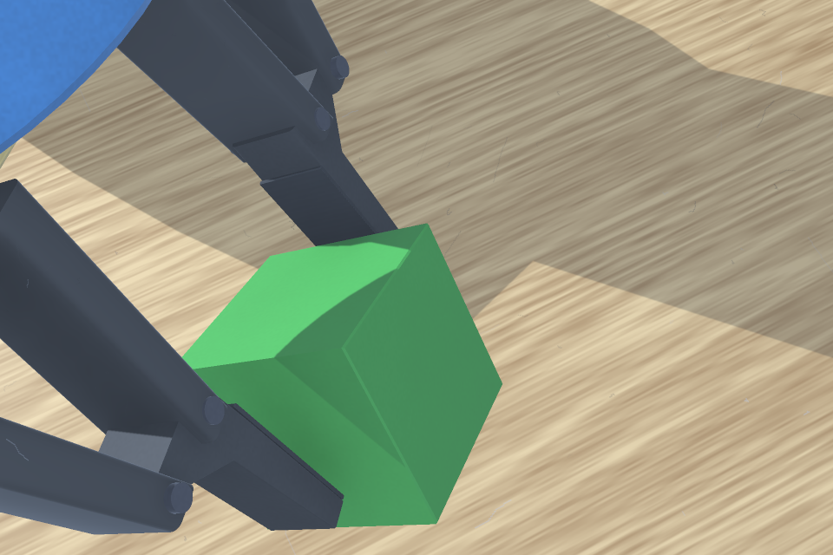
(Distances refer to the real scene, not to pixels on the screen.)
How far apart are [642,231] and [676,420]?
0.208 ft

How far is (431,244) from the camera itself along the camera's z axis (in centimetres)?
20.8

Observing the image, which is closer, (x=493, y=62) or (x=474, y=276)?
(x=474, y=276)

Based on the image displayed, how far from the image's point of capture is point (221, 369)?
192 millimetres

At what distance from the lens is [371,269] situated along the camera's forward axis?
20.0 centimetres

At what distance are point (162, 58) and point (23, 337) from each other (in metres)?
0.060

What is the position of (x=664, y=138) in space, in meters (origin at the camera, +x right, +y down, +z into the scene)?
(0.083, -0.047, 0.346)

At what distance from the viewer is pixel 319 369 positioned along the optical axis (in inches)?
7.15

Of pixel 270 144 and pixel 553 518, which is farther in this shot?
pixel 553 518

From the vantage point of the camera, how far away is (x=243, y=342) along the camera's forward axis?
0.641 ft

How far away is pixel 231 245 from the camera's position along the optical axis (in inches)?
13.02

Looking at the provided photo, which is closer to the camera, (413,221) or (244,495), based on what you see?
(244,495)

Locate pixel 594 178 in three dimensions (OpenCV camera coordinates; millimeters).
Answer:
(59, -33, 340)

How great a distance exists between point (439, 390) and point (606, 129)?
174 millimetres

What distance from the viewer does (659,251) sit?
12.88 inches

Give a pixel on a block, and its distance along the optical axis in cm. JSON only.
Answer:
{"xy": [359, 369], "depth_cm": 18.0}

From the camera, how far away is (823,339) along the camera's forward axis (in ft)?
1.025
